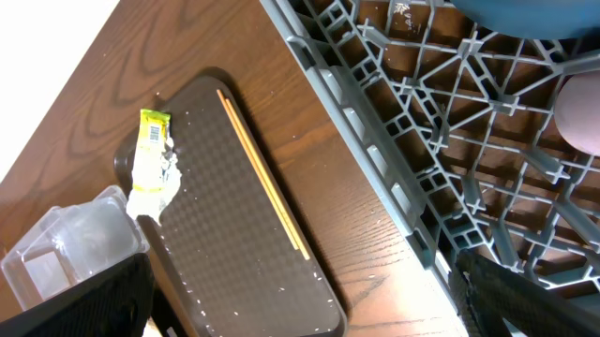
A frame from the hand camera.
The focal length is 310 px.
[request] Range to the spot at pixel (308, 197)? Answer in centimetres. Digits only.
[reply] 39.2
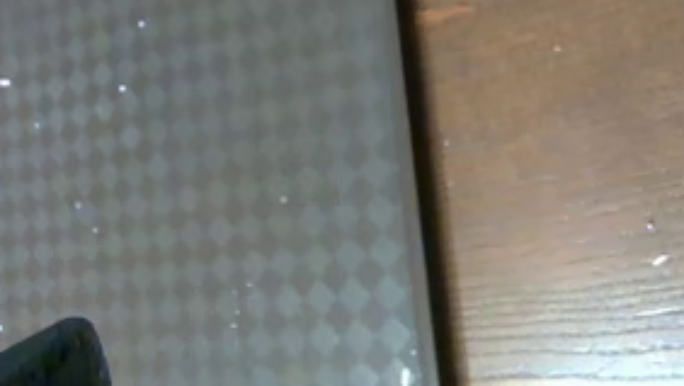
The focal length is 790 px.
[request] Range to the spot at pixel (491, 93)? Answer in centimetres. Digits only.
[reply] 32.2
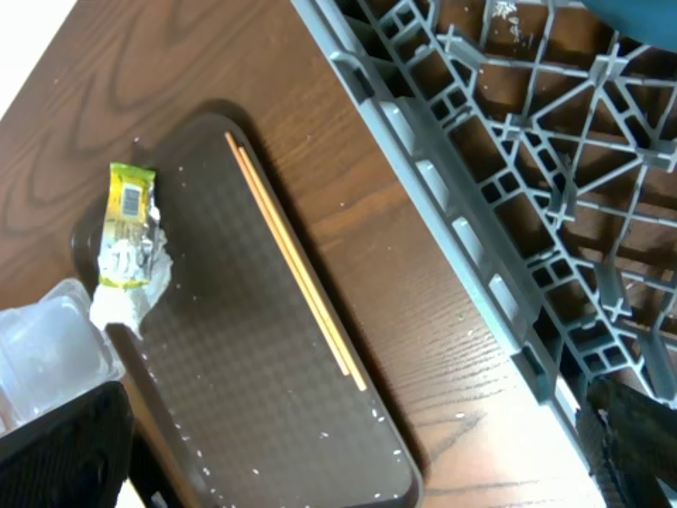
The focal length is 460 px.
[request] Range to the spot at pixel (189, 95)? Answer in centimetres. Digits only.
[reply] 42.6
